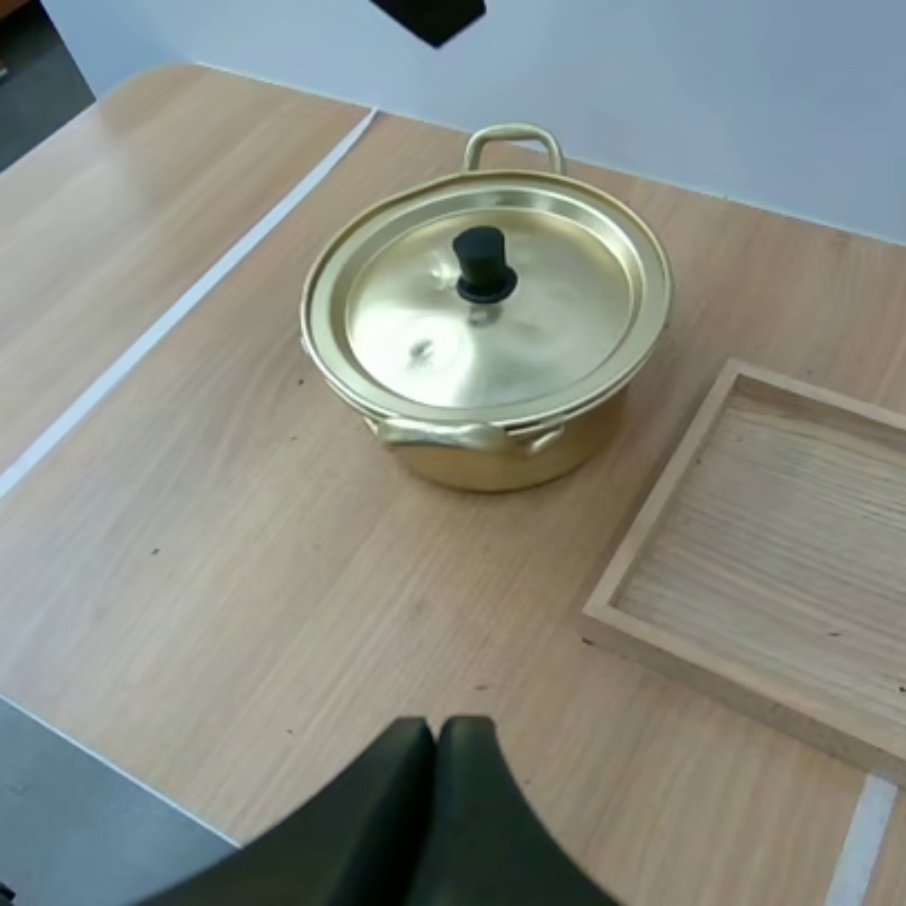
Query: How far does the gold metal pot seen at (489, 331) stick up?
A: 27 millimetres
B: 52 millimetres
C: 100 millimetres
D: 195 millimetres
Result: C
